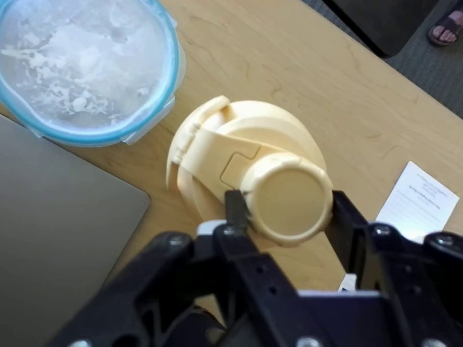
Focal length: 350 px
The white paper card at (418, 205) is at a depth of forty-eight centimetres.
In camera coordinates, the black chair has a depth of fifty centimetres.
